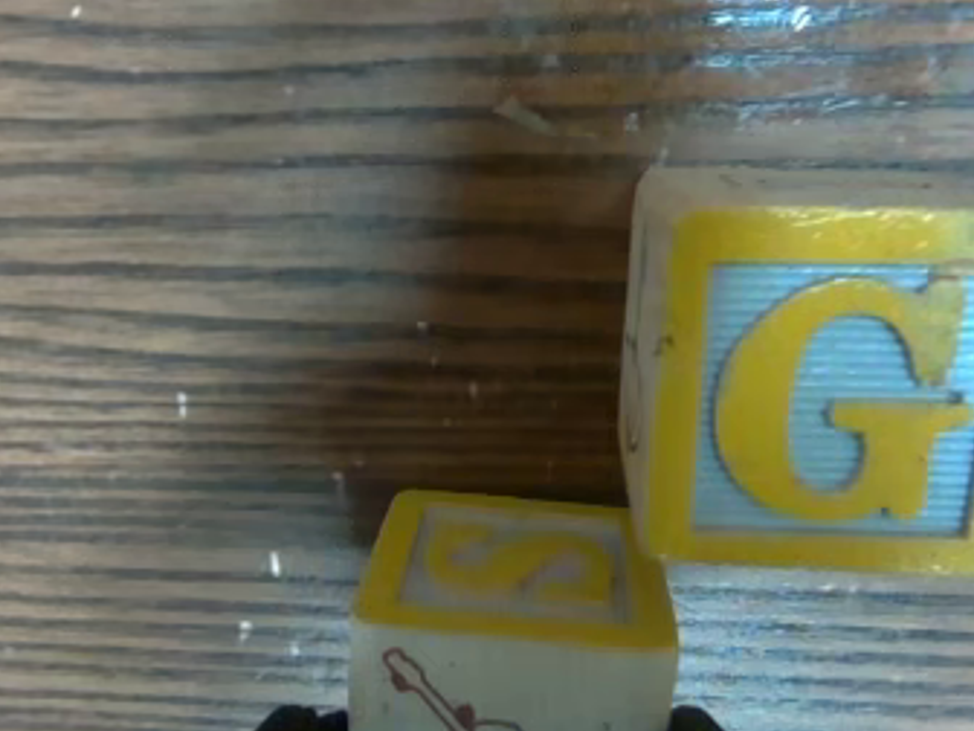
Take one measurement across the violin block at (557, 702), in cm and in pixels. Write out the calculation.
True size: about 2.9 cm
Edges: (351, 682), (669, 714)
Apparent size = sqrt((669 - 351)^2 + (714 - 682)^2) = 320 px
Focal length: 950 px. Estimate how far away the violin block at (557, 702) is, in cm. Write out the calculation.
Distance from the camera = focal length * true size / apparent size = 950 * 2.9 / 320 = 8.6 cm
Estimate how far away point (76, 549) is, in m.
0.119
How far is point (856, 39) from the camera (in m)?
0.092
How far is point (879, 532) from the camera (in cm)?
7.6
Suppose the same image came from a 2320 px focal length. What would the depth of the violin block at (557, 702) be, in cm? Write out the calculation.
Distance from the camera = focal length * true size / apparent size = 2320 * 2.9 / 320 = 21.0 cm
